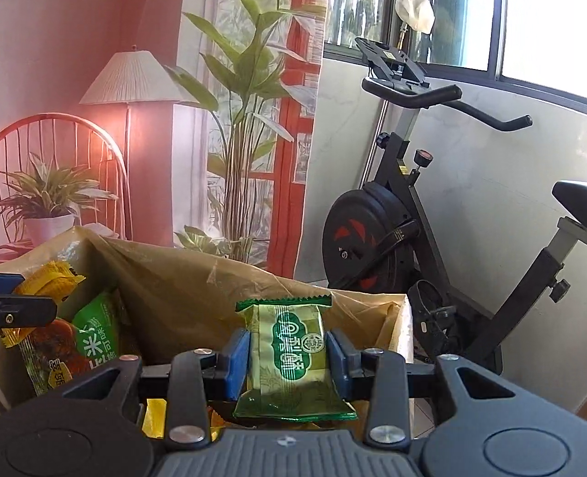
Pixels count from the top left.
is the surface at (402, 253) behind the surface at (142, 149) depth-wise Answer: yep
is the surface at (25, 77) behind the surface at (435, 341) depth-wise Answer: nope
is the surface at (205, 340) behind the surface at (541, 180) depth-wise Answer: nope
